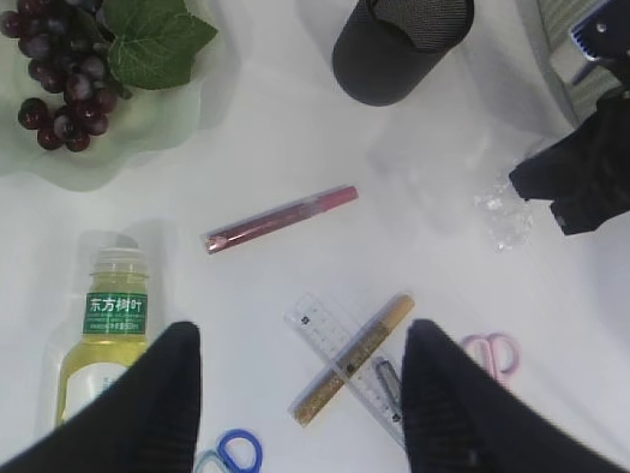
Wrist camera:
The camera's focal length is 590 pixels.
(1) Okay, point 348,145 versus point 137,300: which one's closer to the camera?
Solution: Point 137,300
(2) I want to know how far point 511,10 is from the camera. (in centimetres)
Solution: 56.7 centimeters
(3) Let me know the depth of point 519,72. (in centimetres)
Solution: 55.6 centimeters
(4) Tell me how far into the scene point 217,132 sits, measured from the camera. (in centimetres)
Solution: 48.0 centimeters
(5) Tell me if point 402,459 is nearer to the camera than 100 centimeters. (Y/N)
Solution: Y
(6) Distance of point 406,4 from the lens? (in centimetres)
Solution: 48.4 centimeters
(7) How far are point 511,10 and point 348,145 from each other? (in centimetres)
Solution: 22.1 centimeters
